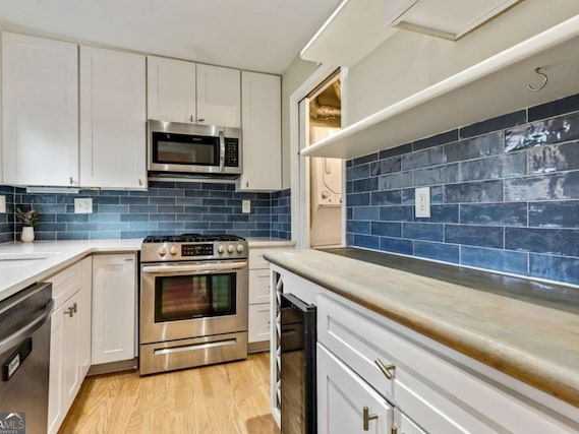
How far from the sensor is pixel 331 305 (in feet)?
3.35

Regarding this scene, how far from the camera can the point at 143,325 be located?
2.20 m

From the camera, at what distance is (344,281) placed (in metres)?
0.93

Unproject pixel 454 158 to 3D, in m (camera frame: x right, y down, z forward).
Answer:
(0.60, -0.22, 1.17)

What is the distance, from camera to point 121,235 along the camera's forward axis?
8.83 feet

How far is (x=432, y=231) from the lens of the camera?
127 centimetres

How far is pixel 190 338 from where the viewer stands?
2.31m

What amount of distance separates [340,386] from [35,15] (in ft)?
9.08

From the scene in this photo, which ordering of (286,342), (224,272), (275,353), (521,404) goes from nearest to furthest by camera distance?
1. (521,404)
2. (286,342)
3. (275,353)
4. (224,272)

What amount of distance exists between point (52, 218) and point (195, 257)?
1.27m

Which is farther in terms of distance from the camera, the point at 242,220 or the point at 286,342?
the point at 242,220

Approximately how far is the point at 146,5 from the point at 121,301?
6.31 feet

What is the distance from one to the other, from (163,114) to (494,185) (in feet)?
7.80

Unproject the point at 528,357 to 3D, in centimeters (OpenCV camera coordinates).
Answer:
(33, 19, 44)

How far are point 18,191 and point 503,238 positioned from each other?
313cm

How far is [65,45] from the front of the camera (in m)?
2.30

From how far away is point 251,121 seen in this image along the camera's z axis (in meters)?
2.83

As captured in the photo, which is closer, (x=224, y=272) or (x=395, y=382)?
(x=395, y=382)

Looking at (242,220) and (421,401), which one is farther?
(242,220)

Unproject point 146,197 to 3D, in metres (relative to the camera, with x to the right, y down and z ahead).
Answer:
(-1.26, -0.17, 2.77)

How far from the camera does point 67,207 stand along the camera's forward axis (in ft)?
8.42

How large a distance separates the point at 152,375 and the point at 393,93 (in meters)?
2.33

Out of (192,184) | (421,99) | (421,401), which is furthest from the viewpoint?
(192,184)
